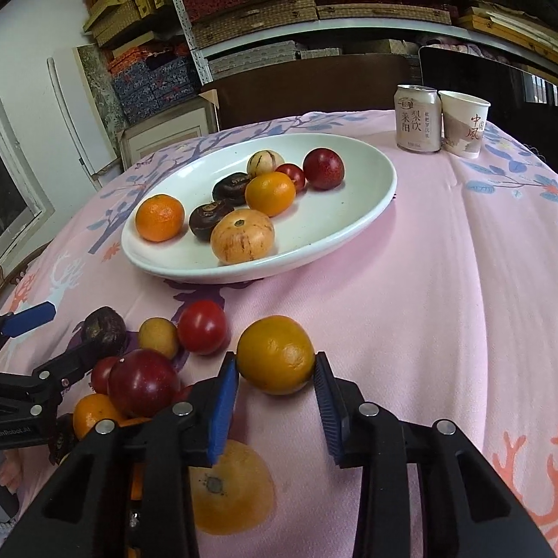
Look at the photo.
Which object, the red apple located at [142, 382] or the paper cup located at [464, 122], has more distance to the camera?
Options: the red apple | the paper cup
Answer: the paper cup
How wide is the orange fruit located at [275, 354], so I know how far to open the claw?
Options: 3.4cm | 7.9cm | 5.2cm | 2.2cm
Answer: 3.4cm
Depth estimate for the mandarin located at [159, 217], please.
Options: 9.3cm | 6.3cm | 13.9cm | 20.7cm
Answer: 20.7cm
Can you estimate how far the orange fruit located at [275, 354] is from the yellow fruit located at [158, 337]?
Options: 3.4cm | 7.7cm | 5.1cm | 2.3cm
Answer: 7.7cm
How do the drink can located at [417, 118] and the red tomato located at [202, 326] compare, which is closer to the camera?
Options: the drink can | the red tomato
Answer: the red tomato
